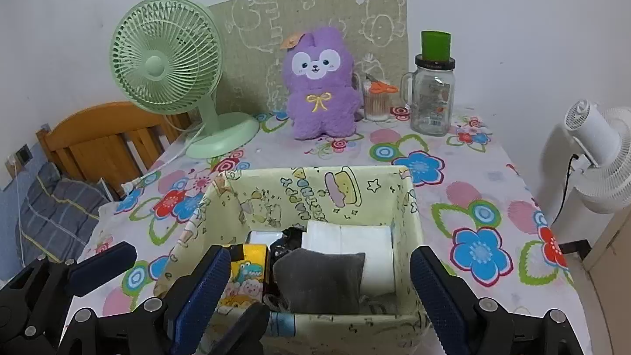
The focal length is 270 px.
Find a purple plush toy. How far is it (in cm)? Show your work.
Location: (318, 67)
Edges: (287, 87), (350, 79)
Size in pixels = sqrt((350 - 287)^2 + (87 - 79)^2) = 64 px
Actual size: about 11.8 cm
Depth = focal length * actual size / size in pixels = 270 * 11.8 / 64 = 49.8 cm
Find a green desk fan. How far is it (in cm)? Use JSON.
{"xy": [165, 49], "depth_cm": 32.9}
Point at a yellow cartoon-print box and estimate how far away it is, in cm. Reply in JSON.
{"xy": [240, 202], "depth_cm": 29.2}
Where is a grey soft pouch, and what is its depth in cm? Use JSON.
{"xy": [315, 283], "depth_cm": 18.8}
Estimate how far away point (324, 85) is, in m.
0.458
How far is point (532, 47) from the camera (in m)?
0.427
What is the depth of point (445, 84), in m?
0.403
